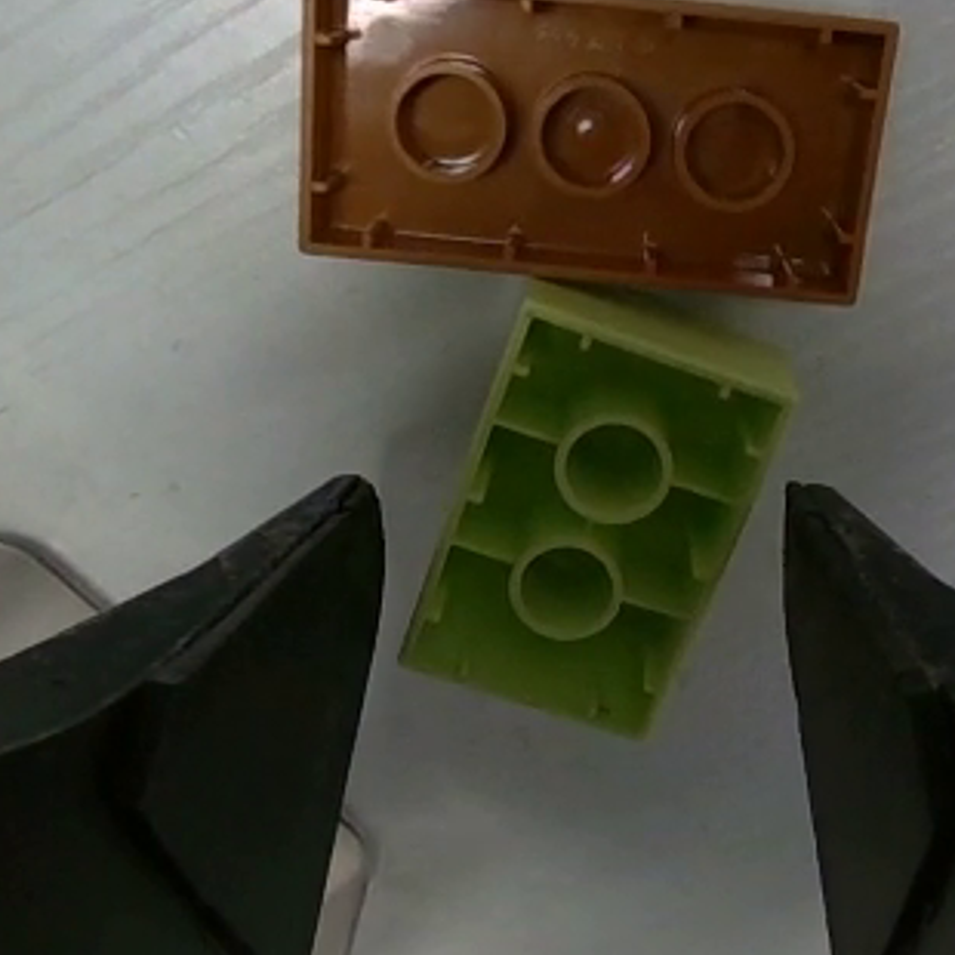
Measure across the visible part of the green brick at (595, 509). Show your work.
Physical size: about 3.1 cm
Edge pixels: (469, 465), (728, 555)
Size in the image = sqrt((728 - 469)^2 + (555 - 465)^2) = 274 px
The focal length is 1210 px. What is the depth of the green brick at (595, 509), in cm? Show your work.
Distance = focal length * physical size / size in the image = 1210 * 3.1 / 274 = 13.7 cm
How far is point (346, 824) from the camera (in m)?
0.177
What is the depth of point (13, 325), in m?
0.153
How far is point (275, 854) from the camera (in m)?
0.107
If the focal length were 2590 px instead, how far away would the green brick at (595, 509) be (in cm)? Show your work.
Distance = focal length * physical size / size in the image = 2590 * 3.1 / 274 = 29.3 cm
